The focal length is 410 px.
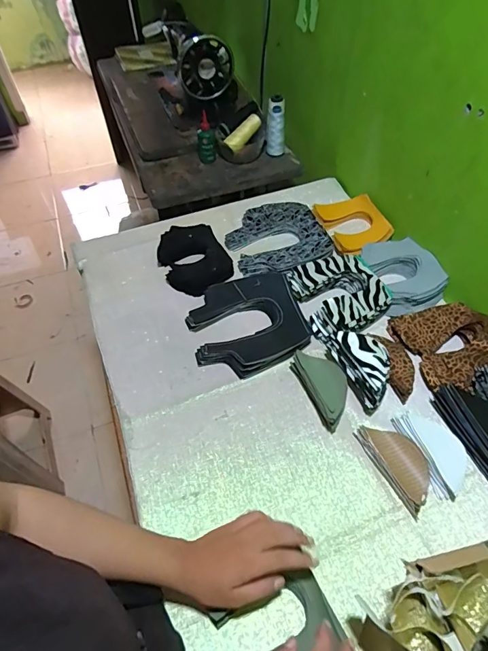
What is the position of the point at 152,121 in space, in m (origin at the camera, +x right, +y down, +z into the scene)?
(-0.242, -0.538, 1.094)

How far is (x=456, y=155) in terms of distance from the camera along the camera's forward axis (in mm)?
620

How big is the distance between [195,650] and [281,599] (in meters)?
0.108

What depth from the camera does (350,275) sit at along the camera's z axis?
28.83 inches

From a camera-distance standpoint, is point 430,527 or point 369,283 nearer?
point 430,527

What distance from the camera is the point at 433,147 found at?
0.659 m

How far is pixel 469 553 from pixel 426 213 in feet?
1.799

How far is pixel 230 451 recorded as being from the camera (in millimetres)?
587

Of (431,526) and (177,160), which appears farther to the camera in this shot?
(177,160)

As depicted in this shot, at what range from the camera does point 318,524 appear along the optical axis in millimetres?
528

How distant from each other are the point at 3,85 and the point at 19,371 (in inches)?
66.05

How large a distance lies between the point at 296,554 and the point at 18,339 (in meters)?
1.486

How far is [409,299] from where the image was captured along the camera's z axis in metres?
0.703

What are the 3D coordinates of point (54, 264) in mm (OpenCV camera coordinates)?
(-865, -277, 1882)

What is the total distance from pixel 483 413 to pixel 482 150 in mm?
365

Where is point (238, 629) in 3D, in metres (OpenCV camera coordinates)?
(-0.006, 0.343, 0.467)

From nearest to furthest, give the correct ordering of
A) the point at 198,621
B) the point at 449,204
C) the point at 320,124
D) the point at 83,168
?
1. the point at 198,621
2. the point at 449,204
3. the point at 320,124
4. the point at 83,168

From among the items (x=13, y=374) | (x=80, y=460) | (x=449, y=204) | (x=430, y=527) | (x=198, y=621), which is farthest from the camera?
(x=13, y=374)

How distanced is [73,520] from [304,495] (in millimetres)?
293

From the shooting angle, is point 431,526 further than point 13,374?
No

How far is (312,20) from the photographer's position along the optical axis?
875 mm

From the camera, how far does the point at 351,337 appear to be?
62.1 centimetres

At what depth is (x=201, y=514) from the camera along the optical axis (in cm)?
54.0
